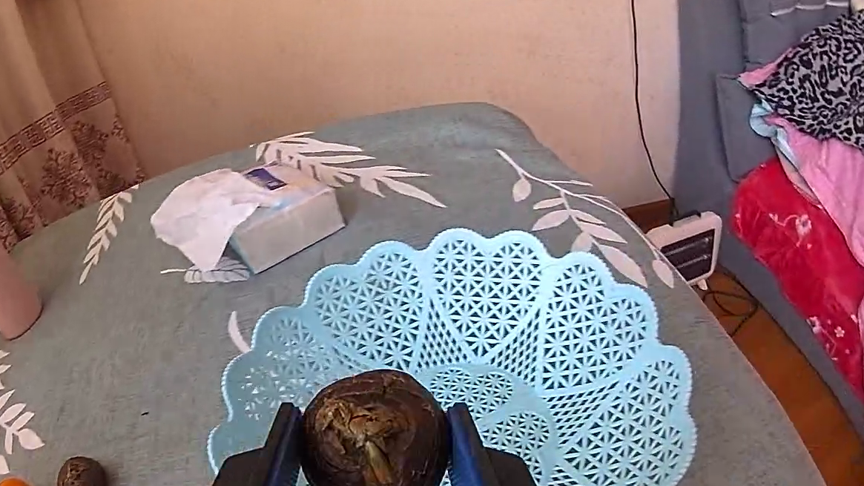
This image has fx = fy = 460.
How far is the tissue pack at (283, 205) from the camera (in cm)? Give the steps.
Actual span ~ 8.6 cm
Endpoints: (233, 232), (323, 184)
Span in the image = sqrt((323 - 233)**2 + (232 - 184)**2) = 102 px
Depth = focal length * actual span / span in the image = 460 * 8.6 / 102 = 38.8 cm
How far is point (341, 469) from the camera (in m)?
0.108
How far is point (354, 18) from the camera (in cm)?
99.5
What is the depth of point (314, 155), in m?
0.503
